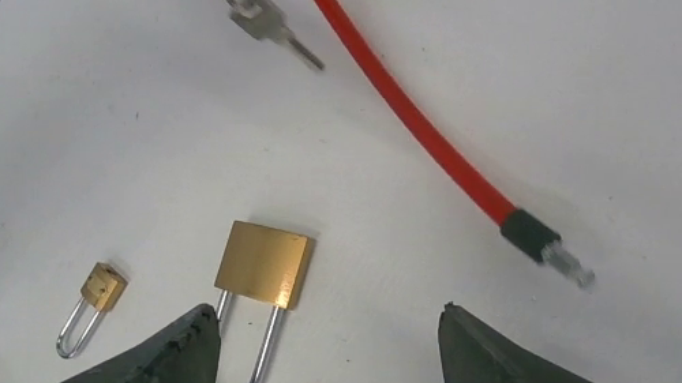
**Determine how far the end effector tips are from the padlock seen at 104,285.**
0.282 meters

